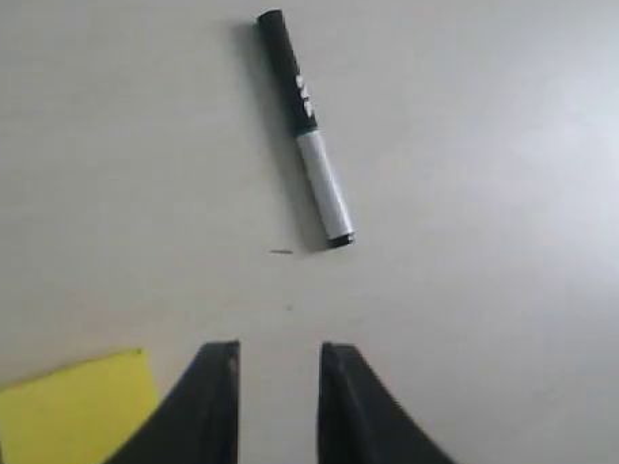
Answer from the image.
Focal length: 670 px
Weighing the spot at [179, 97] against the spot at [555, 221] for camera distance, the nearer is the spot at [179, 97].
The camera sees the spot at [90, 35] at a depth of 35.3 cm.
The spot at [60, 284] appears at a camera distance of 32.5 cm.
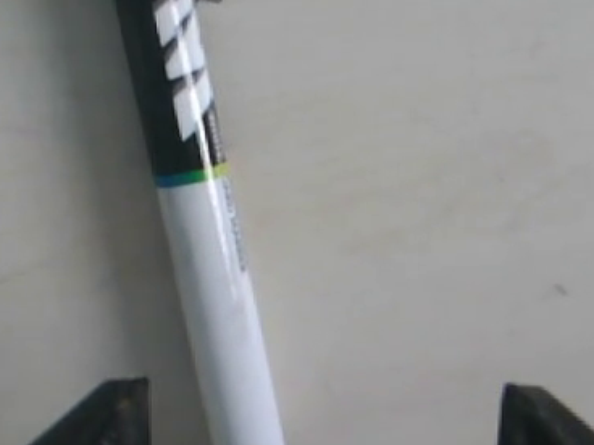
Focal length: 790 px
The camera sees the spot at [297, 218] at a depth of 17.2 cm.
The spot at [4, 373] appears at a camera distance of 17.1 cm.
